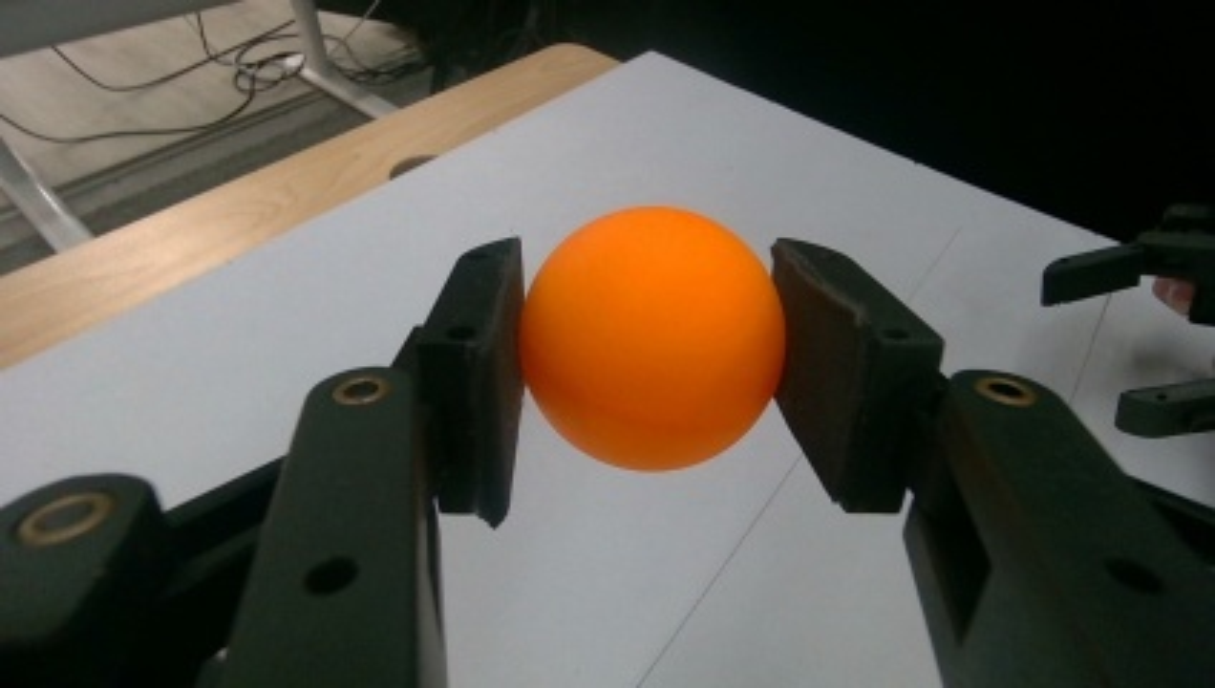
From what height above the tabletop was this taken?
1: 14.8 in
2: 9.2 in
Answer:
2
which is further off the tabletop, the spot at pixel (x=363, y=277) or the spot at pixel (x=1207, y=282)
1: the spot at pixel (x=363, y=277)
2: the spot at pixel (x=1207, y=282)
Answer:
2
